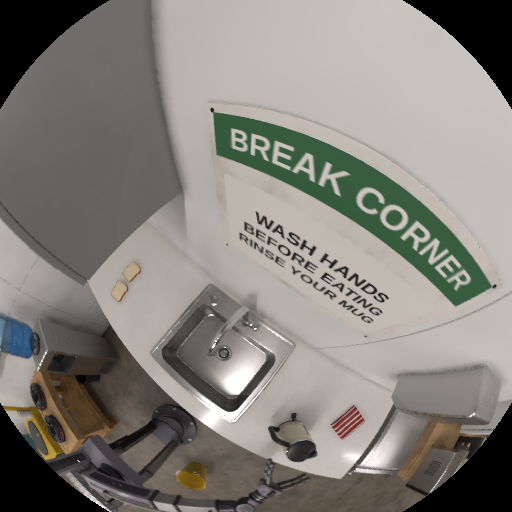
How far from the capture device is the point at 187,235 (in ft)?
2.111

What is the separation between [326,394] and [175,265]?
105.4cm

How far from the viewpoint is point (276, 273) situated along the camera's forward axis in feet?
1.312

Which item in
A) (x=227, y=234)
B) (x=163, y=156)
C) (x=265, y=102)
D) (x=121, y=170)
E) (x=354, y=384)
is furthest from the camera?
(x=354, y=384)

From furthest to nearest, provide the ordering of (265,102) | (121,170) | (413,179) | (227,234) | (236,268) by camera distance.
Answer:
1. (236,268)
2. (227,234)
3. (121,170)
4. (265,102)
5. (413,179)

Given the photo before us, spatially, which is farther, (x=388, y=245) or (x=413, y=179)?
(x=388, y=245)

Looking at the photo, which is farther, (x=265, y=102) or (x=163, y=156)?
(x=163, y=156)

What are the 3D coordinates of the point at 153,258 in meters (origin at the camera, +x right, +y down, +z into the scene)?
(-0.615, 0.015, 0.946)

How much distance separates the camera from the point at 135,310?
0.783m

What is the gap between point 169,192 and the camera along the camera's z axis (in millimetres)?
357

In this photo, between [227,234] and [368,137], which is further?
[227,234]

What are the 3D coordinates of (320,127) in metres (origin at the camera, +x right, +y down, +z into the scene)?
(0.060, -0.119, 0.127)

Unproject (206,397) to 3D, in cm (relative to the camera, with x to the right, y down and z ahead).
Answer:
(-22.7, 64.8, 61.1)

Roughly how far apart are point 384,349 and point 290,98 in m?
0.549

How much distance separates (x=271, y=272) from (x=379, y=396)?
1001mm

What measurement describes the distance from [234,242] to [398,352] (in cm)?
51.5

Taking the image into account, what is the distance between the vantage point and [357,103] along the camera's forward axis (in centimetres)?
9.0

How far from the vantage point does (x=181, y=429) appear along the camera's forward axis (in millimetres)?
949

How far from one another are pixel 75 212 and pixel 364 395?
1.268 m

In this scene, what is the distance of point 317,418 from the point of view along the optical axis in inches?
22.25

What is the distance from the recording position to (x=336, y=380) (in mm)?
666

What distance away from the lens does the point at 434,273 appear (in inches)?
5.38

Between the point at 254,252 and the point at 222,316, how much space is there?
1.801 feet
